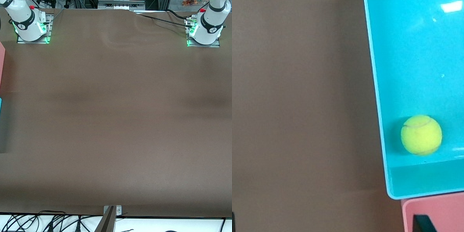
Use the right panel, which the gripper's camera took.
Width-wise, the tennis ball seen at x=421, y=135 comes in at 6.6 cm.
